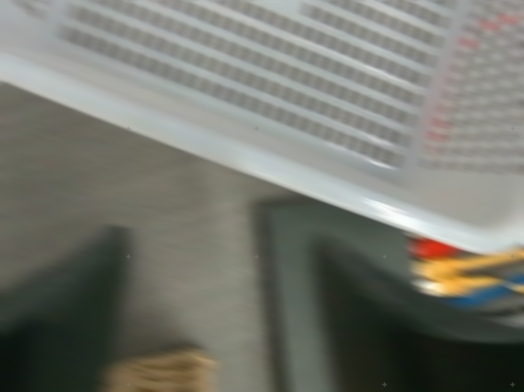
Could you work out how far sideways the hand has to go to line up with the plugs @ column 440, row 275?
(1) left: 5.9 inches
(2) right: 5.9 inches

(2) right: 5.9 inches

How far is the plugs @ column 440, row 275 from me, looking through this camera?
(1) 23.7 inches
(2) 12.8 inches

(2) 12.8 inches

